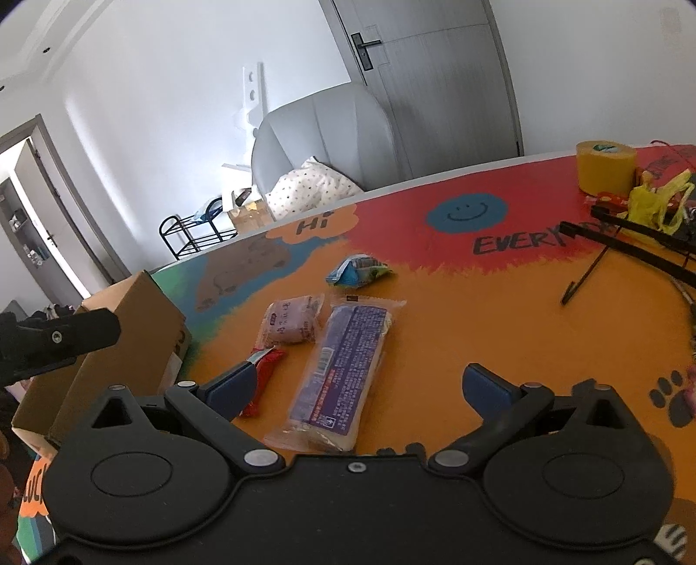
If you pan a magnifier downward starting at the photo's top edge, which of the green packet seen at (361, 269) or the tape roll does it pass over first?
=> the tape roll
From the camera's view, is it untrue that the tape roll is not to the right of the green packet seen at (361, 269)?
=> yes
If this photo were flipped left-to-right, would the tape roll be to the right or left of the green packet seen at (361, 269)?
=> left
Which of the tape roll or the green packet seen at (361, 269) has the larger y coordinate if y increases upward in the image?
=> the tape roll
